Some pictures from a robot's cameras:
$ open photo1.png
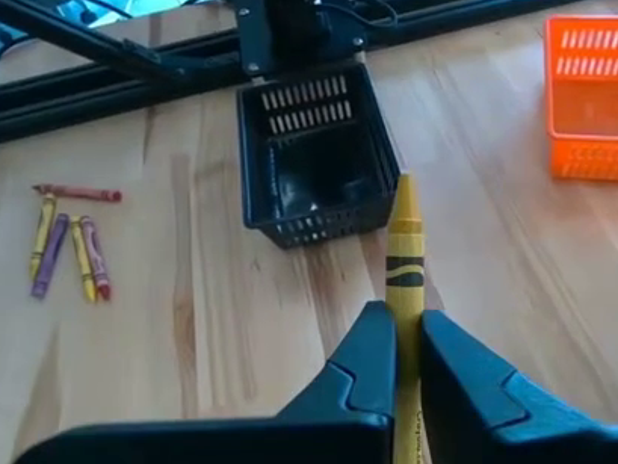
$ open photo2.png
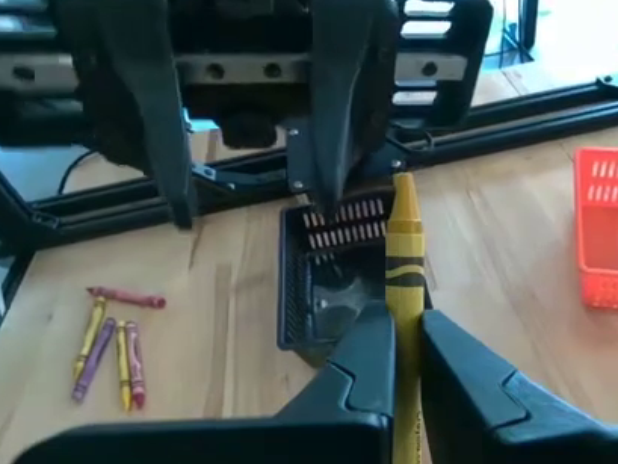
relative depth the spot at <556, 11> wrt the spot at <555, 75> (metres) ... 2.073
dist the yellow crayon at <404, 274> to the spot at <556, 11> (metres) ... 3.194
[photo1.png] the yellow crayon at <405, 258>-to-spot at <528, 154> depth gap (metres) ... 0.294
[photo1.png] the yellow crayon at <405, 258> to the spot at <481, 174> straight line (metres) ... 0.320
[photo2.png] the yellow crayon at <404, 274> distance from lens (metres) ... 0.101
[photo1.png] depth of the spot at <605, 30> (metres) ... 0.397
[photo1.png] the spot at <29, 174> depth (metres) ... 0.506
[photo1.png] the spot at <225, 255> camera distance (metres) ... 0.398
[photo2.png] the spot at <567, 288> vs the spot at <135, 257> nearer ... spot at <567, 288>
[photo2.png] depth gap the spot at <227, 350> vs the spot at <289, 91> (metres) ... 0.227
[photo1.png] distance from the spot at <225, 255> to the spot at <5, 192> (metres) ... 0.245
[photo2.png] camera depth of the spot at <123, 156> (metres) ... 0.180
